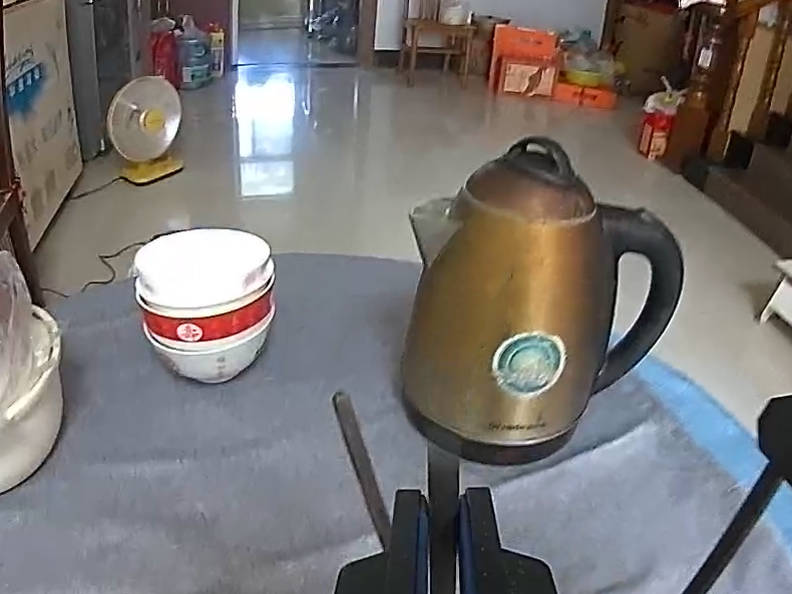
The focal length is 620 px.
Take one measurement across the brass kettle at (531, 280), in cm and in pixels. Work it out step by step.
Real size ≈ 21.4 cm
Edges: (410, 414), (599, 205)
Size in pixels = sqrt((599 - 410)^2 + (414 - 205)^2) = 282 px
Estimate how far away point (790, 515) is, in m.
0.438
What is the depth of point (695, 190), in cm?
278.2
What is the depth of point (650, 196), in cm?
262.6
